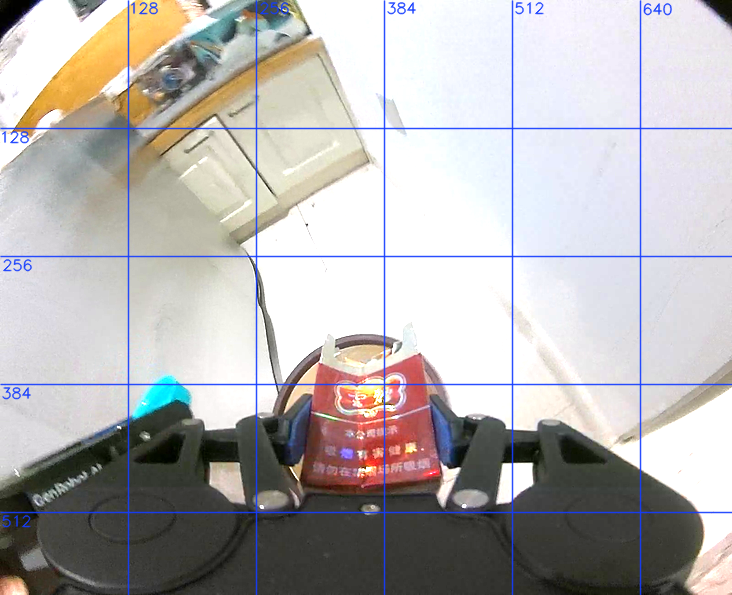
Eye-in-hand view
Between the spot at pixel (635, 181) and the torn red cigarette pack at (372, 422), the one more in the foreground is the torn red cigarette pack at (372, 422).
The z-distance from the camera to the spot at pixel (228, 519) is 4.7 centimetres.
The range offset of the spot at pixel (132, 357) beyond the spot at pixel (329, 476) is 28.9 centimetres.
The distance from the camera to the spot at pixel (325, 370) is 14.3 centimetres.
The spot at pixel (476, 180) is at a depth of 49.7 centimetres.
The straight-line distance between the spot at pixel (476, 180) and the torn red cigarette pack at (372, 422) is 48.6 centimetres.
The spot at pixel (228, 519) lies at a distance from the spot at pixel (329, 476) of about 5.9 centimetres.
